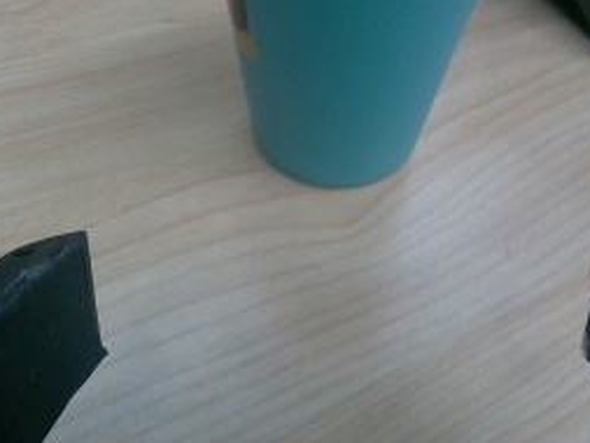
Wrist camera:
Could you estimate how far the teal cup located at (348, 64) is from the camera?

12.8 centimeters.

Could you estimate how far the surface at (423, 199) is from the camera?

17.1 centimeters.

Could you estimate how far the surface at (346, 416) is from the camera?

12.8 centimeters.

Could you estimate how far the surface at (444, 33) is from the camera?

12.9 centimeters.

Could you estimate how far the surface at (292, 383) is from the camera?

13.3 centimeters.

